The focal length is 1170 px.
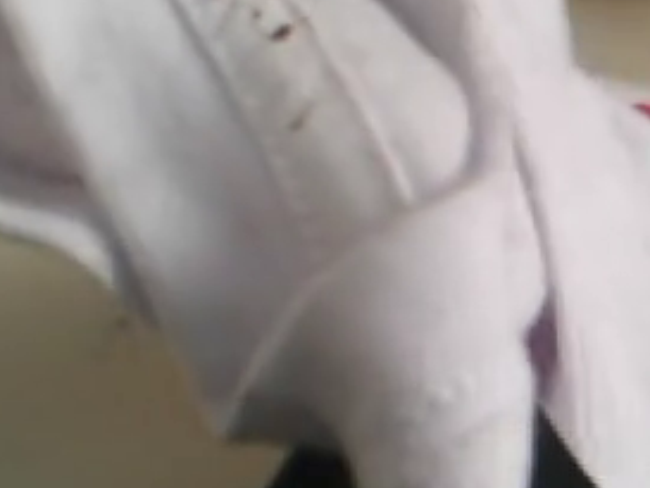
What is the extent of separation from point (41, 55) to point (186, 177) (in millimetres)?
16

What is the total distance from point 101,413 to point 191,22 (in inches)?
7.69

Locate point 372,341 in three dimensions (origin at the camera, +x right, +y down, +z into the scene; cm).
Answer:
(0.4, 0.8, 9.2)

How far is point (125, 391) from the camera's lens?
0.934ft

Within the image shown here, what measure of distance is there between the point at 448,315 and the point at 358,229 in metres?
0.011

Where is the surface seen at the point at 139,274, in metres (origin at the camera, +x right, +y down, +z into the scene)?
(-0.016, 0.003, 0.104)

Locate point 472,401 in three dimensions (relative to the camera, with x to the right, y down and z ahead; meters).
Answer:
(0.011, 0.012, 0.091)

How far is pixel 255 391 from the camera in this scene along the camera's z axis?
9.9cm

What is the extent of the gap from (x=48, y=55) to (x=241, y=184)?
0.76 inches

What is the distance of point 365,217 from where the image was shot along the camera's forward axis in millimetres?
97

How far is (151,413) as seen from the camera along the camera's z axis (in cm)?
28.3

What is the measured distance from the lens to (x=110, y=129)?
0.101 meters

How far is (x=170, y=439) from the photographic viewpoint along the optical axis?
0.919ft

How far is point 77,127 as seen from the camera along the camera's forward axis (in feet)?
0.330

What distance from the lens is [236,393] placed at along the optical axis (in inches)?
3.98

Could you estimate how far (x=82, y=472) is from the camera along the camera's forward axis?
0.277 metres
